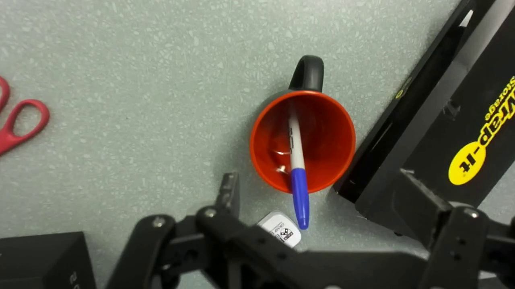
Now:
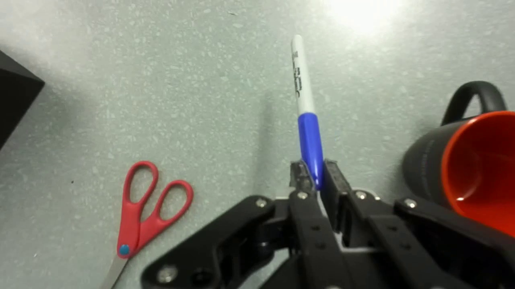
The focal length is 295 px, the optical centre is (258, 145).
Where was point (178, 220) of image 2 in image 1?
[33, 137]
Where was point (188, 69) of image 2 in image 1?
out of view
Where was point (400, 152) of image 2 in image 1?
[256, 105]
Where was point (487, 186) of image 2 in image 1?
[314, 146]
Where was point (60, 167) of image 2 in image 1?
out of view
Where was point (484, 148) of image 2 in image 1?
[318, 115]
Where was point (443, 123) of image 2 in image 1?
[290, 87]
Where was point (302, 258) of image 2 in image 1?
on the gripper
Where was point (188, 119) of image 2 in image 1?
[43, 36]
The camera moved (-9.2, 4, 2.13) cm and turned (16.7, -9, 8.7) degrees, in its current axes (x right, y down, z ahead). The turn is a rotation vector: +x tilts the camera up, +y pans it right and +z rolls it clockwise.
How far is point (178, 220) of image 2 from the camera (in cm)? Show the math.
Same point in image 1: (33, 137)
Lens distortion: small
With the camera's turn undone = (33, 137) rotated by (-16.7, 9, -8.7) degrees = (98, 251)
Disparity in x = 98 - 178 = -80 px
Pixels from centre = 98 - 258 = -160 px
Depth = (focal length · move right - pixels from centre · move ahead) / disparity = (295 · (-9.2) - (-160) · 2.13) / (-80) = (-2714 - (-340.8)) / (-80) = -2373.2 / (-80) = 29.7 cm
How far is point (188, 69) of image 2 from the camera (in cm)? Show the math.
Same point in image 1: out of view, so can't triangulate
Depth by eye ≈ 30.7 cm
